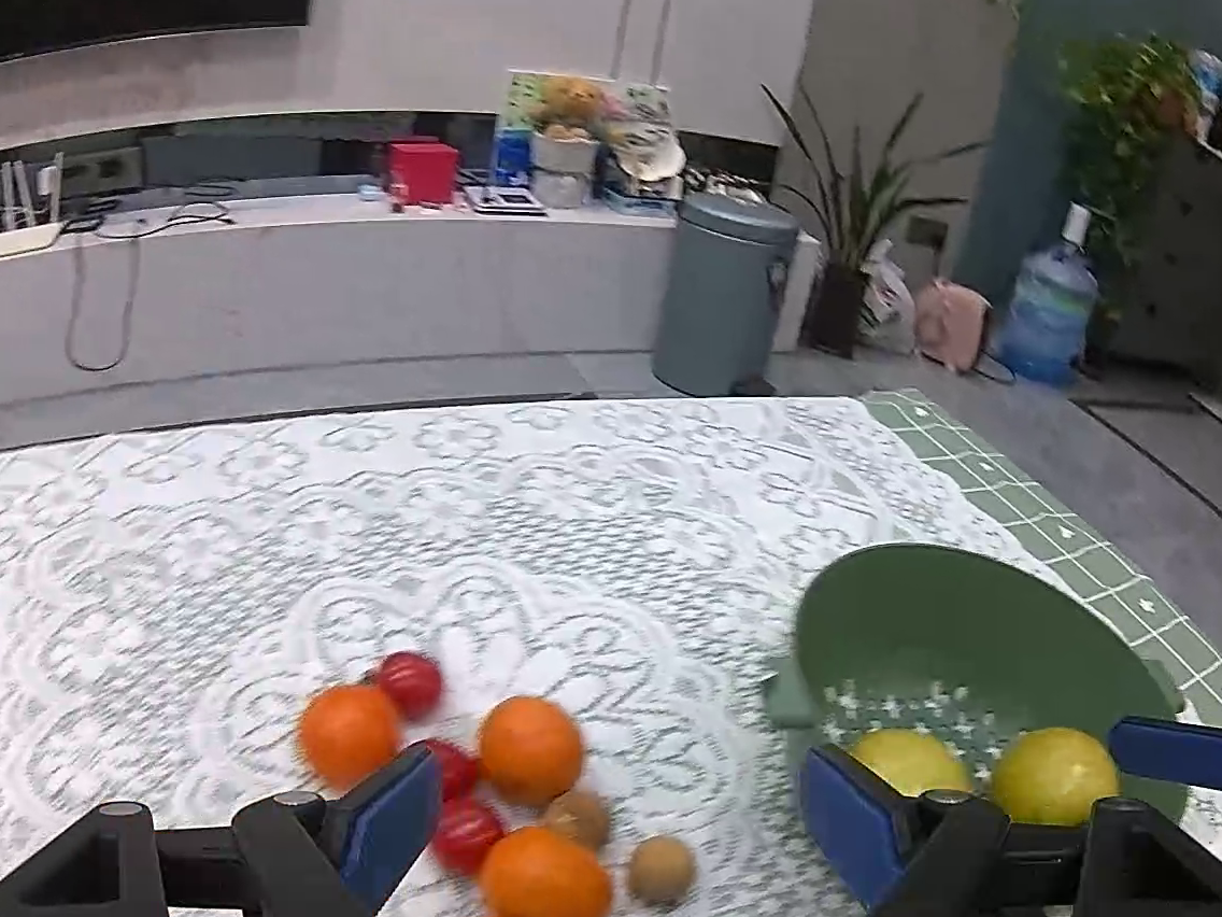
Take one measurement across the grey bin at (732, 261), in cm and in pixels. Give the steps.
Real size ≈ 23.6 cm
Opposite edges: (667, 287), (779, 309)
Size in the image = √((779 - 667)² + (309 - 287)²) = 114 px
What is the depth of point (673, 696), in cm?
38.8
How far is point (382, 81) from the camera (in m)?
1.430
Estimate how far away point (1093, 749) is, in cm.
30.8
